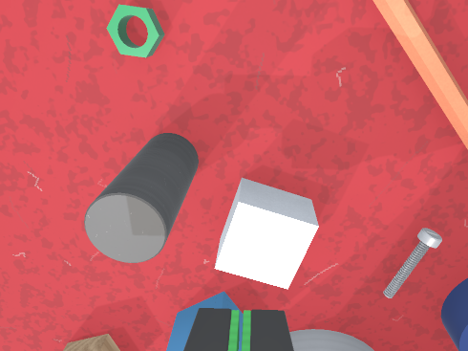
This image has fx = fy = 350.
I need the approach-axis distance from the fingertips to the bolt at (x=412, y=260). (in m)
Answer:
0.066 m.
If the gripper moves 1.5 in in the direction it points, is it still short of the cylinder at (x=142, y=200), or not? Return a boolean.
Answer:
False
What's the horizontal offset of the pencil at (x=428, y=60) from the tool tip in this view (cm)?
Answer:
6.4 cm to the right.
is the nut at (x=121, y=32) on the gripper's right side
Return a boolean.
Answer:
False
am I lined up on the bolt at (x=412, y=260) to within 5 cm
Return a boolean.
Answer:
False
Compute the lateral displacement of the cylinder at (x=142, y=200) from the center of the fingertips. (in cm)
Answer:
2.8 cm to the left.
